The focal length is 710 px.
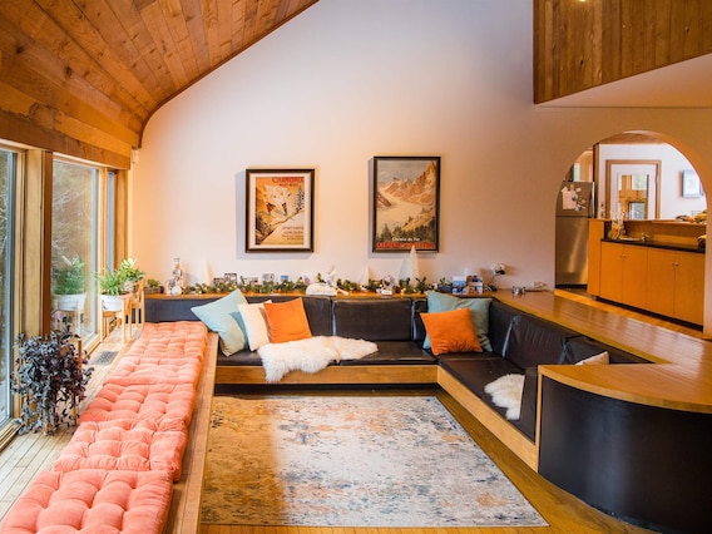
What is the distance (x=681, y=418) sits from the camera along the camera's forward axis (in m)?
3.12

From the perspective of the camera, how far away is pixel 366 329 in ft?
21.2

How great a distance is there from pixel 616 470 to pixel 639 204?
392 inches

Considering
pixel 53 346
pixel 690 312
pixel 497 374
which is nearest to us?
pixel 53 346

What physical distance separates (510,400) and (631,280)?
5285mm

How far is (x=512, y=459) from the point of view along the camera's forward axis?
14.9 ft

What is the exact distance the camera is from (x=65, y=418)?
3751mm

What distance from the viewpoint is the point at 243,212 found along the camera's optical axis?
22.1 ft

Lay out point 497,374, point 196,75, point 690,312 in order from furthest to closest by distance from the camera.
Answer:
point 690,312
point 196,75
point 497,374

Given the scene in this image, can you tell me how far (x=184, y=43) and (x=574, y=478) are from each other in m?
3.77

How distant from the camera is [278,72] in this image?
21.8 feet

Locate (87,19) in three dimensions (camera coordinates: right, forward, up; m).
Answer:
(-1.28, 3.37, 1.18)

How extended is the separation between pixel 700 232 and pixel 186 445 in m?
6.85

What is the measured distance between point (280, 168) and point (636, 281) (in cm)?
494

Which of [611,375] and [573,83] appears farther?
[573,83]

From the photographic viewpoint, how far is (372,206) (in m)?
6.77

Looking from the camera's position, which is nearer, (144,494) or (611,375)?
(144,494)

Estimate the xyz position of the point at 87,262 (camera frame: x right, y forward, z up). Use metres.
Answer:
(-2.14, 5.65, 0.04)

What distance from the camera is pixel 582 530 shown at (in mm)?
3539

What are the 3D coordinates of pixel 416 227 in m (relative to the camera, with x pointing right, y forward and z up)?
(0.59, 6.80, 0.38)

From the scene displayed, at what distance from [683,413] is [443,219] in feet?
12.9

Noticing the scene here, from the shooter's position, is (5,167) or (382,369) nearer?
(5,167)

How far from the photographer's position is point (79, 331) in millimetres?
5312
